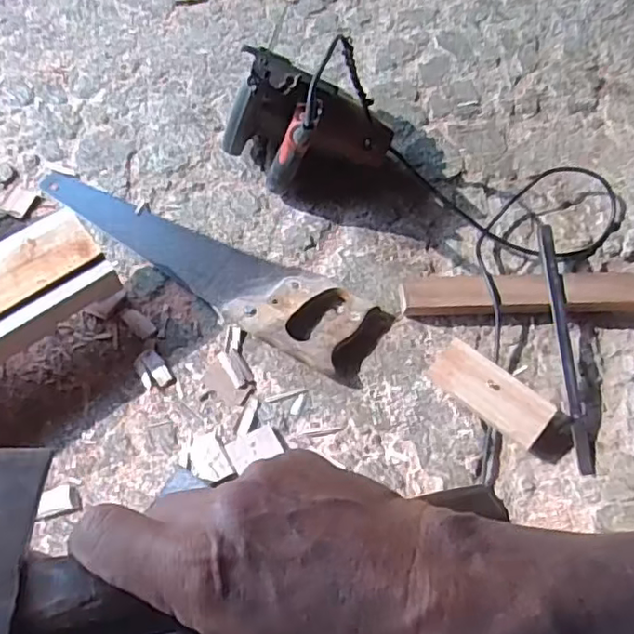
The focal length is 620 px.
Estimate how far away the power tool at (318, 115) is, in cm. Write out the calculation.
Edges: (223, 134), (394, 134)
Real span across the line of sight ≈ 22.6 cm
Apparent span = 394 − 223 = 171 px
Distance from the camera = focal length × real span / apparent span = 620 × 22.6 / 171 = 81.9 cm
